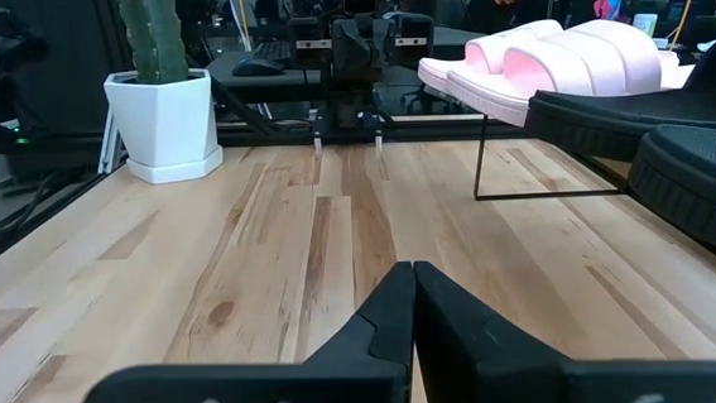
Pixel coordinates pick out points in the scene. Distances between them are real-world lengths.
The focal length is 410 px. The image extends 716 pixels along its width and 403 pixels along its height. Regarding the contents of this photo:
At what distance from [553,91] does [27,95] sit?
849 millimetres

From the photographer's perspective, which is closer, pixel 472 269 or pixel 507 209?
pixel 472 269

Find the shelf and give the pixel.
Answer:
[480,144]

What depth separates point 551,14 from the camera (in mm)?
3511

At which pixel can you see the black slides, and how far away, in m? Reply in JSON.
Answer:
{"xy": [692, 150], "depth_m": 0.159}

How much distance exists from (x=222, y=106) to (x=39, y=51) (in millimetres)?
288

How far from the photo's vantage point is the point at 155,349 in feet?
1.001

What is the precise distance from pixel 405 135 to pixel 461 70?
469mm

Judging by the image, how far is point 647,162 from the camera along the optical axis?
170 millimetres

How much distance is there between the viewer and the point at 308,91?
1.003 meters

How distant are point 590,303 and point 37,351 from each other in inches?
17.05

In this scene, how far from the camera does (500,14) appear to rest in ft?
9.423

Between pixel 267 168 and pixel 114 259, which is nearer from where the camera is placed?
pixel 114 259

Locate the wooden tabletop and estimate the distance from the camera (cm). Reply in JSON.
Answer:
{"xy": [256, 233], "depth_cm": 46.0}

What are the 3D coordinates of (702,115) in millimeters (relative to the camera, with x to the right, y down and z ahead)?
(184, -46, 208)

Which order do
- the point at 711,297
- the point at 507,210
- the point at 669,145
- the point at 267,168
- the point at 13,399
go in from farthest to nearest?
1. the point at 267,168
2. the point at 507,210
3. the point at 711,297
4. the point at 13,399
5. the point at 669,145

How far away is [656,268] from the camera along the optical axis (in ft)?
1.222

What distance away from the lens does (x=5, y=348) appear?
314 millimetres

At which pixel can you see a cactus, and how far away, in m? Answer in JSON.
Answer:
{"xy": [150, 24], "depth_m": 0.539}

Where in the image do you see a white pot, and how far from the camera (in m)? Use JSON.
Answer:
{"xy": [162, 125], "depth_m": 0.557}

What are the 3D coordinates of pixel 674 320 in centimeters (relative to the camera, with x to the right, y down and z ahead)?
(25.4, 9.5, 31.1)

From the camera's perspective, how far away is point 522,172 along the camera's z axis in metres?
0.599
